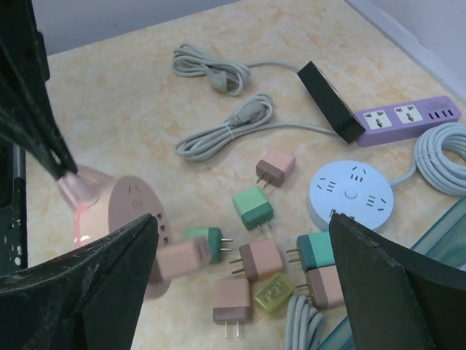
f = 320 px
[request] If y grows downward from the top of the photo, does the teal plug located at (314, 249) have a bigger y than the purple power strip?
[reply] yes
[request] If the picture stays fixed, which way must the frame move to put the purple power strip in the centre, left or right?
[reply] right
[request] If a strip of tape covers one side edge of the picture far enough to hide the teal plug located at (314, 249) but not the purple power strip, which edge is it on: right or left?
[reply] left
[request] Pushing it away from the image centre, which direction does the teal plug located at (314, 249) go: left or right?
[reply] right
[request] If a printer prints this photo starting from its top edge, which of the green plug located at (253, 207) or the purple power strip gets printed first?
[reply] the purple power strip
